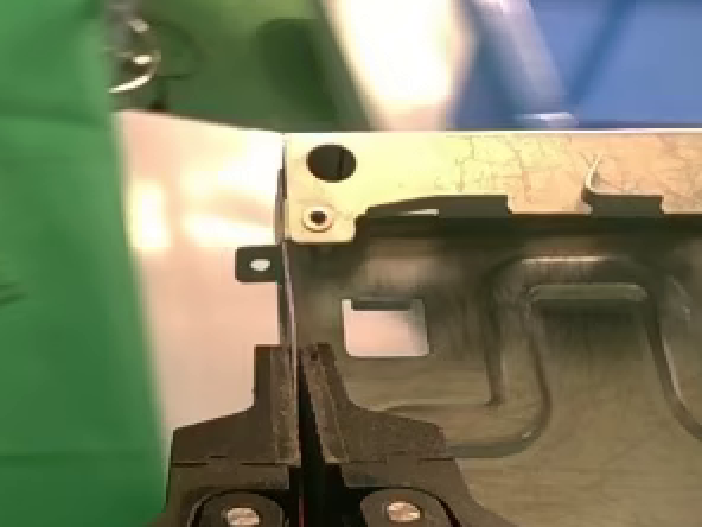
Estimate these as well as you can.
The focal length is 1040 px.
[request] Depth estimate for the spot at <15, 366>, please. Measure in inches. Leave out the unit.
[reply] 21.5
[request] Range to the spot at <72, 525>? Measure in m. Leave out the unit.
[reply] 0.499
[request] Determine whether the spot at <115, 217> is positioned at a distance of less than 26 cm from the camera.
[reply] no
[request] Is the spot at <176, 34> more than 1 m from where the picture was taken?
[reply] yes
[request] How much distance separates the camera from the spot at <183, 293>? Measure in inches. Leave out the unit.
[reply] 29.5
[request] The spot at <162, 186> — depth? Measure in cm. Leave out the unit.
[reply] 81.7
